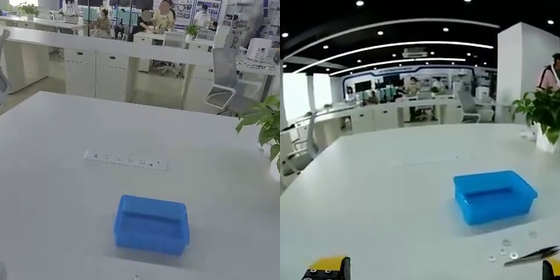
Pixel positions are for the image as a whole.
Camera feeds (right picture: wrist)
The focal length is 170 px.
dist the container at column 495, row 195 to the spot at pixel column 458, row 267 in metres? Approximately 0.23 m.
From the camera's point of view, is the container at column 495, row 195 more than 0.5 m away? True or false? false
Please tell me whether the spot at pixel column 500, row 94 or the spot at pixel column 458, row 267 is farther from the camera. The spot at pixel column 500, row 94, it's more distant.
